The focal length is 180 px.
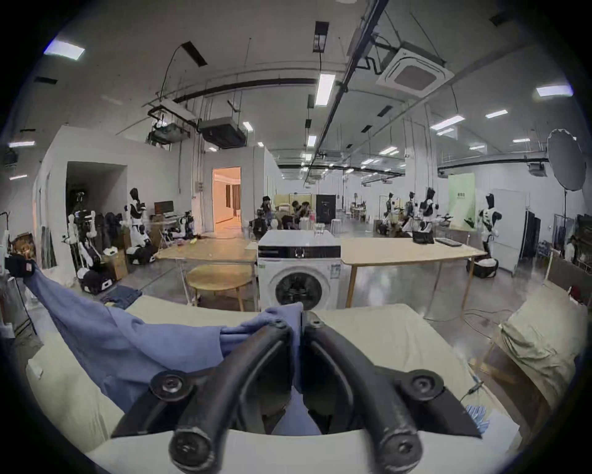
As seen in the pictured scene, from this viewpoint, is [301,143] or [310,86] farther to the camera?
[301,143]

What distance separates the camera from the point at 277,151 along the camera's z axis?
8.034m

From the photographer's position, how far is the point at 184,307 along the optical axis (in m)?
0.843

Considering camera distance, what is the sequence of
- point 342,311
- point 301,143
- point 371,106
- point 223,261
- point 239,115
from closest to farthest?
point 342,311, point 223,261, point 371,106, point 239,115, point 301,143

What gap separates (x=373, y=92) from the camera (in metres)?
4.378

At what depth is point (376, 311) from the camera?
834 mm

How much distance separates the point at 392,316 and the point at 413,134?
6767 millimetres

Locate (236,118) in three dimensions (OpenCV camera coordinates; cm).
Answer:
(-267.9, -533.6, 643.6)

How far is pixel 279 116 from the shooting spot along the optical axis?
6827 mm

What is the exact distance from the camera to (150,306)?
0.763 metres

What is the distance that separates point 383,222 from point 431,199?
2860mm

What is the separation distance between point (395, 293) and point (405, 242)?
0.860m

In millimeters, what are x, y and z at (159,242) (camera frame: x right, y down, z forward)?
(-3511, 144, 3624)

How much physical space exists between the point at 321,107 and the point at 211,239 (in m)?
7.265

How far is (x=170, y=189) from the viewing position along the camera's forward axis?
4857mm

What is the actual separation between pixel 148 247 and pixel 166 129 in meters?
3.524

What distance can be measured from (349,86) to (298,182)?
4675mm

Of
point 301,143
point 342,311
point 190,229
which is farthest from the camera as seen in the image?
point 301,143

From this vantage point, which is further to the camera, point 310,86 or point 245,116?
point 245,116

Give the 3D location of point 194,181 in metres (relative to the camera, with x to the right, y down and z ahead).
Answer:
(-3.512, -1.907, 5.233)

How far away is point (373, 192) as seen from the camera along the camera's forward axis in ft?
22.525

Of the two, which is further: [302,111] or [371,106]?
[302,111]

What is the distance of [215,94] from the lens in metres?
4.427
